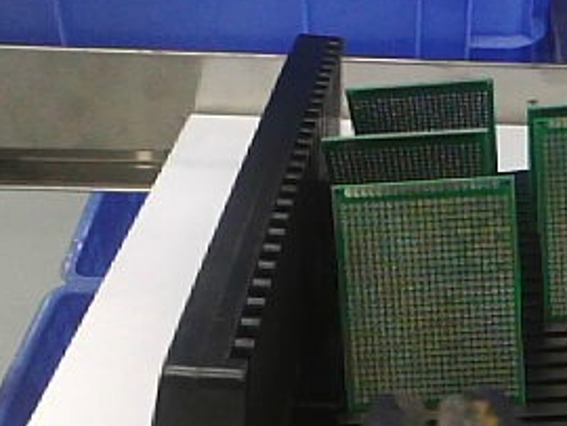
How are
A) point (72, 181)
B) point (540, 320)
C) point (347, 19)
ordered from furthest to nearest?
point (72, 181), point (347, 19), point (540, 320)

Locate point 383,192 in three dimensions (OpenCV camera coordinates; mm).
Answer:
(32, -7, 335)

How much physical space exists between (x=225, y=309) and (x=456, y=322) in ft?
0.31

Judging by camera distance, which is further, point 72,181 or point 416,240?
point 72,181

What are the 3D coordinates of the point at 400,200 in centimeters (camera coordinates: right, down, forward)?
(3.8, -0.4, 33.4)

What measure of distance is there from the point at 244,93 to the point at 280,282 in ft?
1.07

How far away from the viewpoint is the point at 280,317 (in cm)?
30.3

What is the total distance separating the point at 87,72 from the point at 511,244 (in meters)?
0.35

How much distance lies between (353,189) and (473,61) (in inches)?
11.17

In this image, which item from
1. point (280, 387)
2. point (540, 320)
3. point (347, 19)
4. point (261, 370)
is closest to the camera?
point (261, 370)

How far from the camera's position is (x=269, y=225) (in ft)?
1.04

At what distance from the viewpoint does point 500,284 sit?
0.33 m

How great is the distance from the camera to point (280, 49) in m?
0.61

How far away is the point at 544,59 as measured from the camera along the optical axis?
59.3 cm

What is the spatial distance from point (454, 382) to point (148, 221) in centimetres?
21.6

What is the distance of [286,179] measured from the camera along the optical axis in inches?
13.48

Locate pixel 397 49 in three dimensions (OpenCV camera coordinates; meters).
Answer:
(0.066, -0.096, 0.599)

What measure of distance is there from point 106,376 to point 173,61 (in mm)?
251

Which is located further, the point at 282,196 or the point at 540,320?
the point at 540,320

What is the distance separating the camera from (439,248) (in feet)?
1.09

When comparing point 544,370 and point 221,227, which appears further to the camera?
point 544,370

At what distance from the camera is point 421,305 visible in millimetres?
338

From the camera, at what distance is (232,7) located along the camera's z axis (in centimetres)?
59.6
